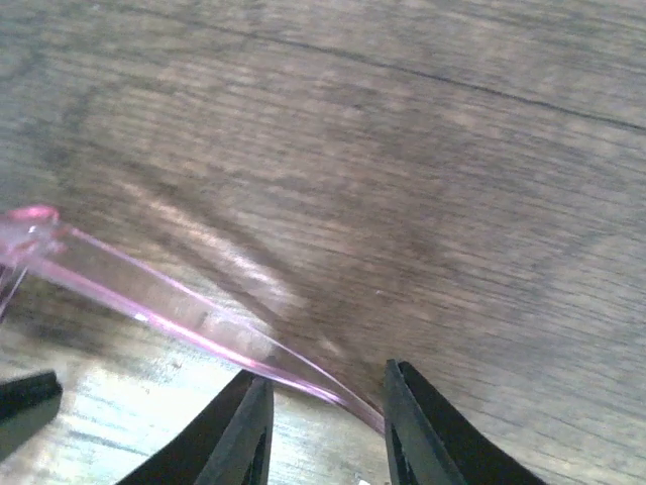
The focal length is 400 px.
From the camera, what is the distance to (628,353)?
0.090m

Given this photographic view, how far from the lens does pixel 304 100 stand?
89 mm

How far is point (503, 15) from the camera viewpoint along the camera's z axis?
0.082 meters

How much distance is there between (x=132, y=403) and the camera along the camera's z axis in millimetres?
106

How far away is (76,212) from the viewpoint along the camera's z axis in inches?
3.90

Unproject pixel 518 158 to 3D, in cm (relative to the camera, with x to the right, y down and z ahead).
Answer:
(4.3, -1.9, 8.6)

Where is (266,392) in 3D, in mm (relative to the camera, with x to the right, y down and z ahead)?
(-12, 34, 89)

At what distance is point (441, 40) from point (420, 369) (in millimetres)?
75

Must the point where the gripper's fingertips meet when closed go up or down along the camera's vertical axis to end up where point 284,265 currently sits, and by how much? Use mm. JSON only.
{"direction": "up", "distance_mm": 29}

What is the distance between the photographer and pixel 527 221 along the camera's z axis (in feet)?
0.288

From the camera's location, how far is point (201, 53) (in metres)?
0.090

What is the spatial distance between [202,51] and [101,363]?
0.084 metres

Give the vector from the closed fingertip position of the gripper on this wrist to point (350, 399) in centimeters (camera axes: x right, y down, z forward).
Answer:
(0.6, 0.5, 0.4)

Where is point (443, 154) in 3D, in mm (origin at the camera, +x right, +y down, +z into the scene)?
(27, -20, 88)

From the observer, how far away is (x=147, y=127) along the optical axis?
0.307ft

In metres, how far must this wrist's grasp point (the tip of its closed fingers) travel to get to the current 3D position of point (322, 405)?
0.009

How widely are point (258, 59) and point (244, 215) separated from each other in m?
0.036

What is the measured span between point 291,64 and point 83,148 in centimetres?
5.5

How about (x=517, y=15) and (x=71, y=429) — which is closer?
(x=517, y=15)

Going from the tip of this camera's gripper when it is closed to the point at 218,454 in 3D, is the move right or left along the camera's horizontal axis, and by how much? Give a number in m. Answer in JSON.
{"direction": "left", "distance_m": 0.016}

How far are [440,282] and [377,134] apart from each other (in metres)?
0.037

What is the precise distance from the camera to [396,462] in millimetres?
82

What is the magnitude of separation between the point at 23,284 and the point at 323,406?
0.281ft
